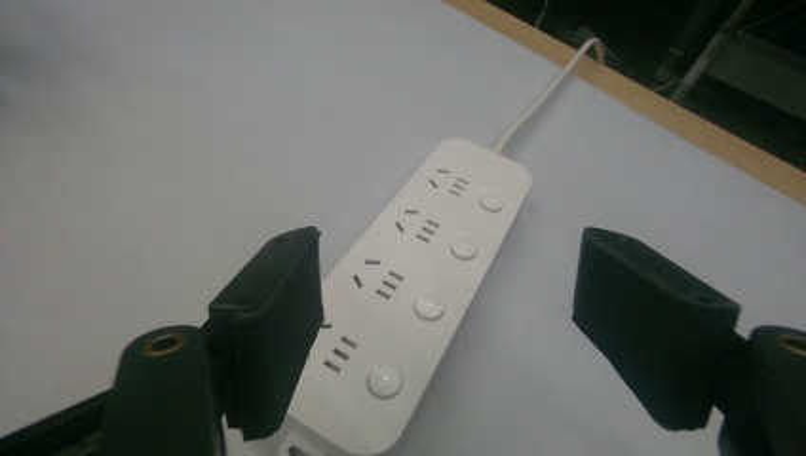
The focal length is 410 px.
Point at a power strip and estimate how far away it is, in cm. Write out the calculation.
Position in the image: (402, 285)
Endpoints: (330, 273), (452, 336)
Size in the image = √((452 − 330)² + (336 − 273)²) = 137 px
Physical size ≈ 6.6 cm
Depth = focal length × physical size ÷ size in the image = 410 × 6.6 ÷ 137 = 19.8 cm
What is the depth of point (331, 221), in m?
0.27
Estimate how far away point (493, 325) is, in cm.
23.4
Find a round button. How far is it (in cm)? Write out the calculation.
Position in the image: (384, 380)
Endpoints: (367, 381), (402, 381)
Size in the image = 402 − 367 = 35 px
Physical size ≈ 1.4 cm
Depth = focal length × physical size ÷ size in the image = 410 × 1.4 ÷ 35 = 16.4 cm
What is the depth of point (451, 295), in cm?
20.7
